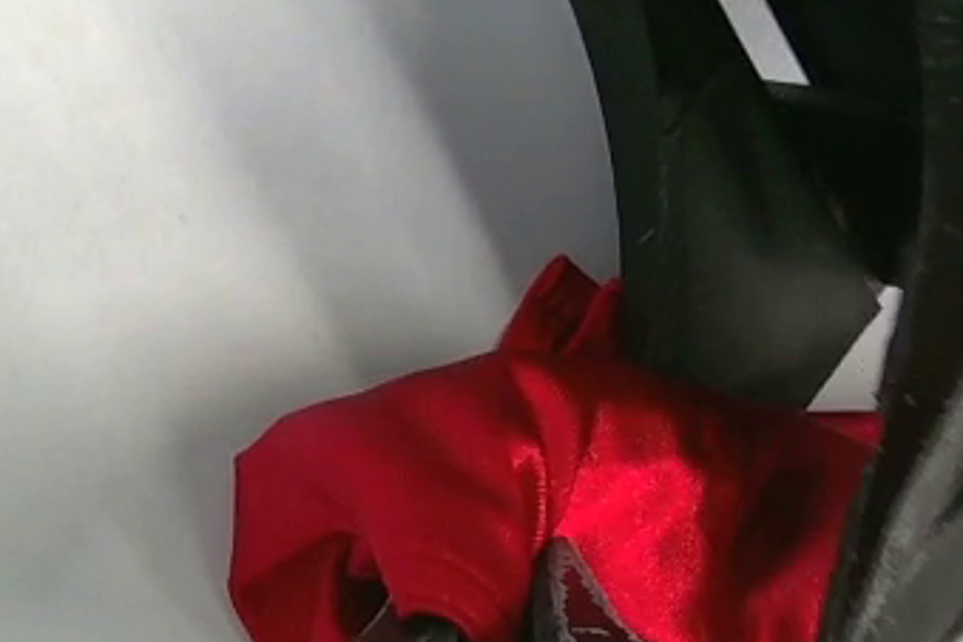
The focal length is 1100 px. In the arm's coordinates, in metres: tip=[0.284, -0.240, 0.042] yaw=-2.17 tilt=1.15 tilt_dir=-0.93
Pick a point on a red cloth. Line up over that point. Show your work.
Red cloth: pixel (421, 492)
Where the gripper would land: (361, 559)
Error right in the image ≈ -0.015 m (measured in the arm's xy plane; from this camera angle, the point appears right of the landing spot)
Error up in the image ≈ 0.006 m
Image right, in the arm's axes = (cos(yaw), sin(yaw)) = (cos(-2.17), sin(-2.17)) = (-0.564, -0.826)
Image up, in the arm's axes = (-sin(yaw), cos(yaw)) = (0.826, -0.564)
Move = error right * image right + error up * image up = -0.015 * (-0.564, -0.826) + 0.006 * (0.826, -0.564) = (0.013, 0.009) m
Goal = tip + move = (0.284, -0.240) + (0.013, 0.009) = (0.297, -0.231) m
Length of the move = sqrt(0.013^2 + 0.009^2) = 0.016 m
Lined up before the move (within 0.02 m)? 0.016 < 0.02, so yes
